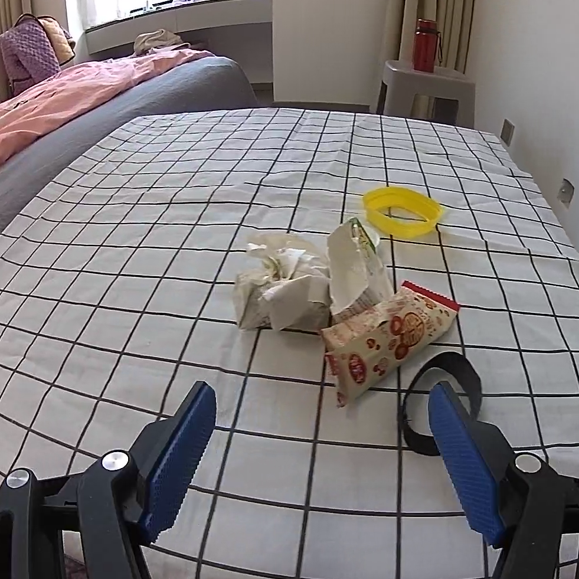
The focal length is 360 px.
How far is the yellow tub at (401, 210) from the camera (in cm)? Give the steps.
True size ≈ 7.8 cm
Opposite edges: (362, 196), (436, 229)
Apparent size = √((436 - 362)² + (229 - 196)²) = 81 px
Distance = focal length × true size / apparent size = 360 × 7.8 / 81 = 34.7 cm
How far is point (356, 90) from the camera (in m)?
1.81
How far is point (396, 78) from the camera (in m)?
0.92
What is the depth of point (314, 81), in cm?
179.9
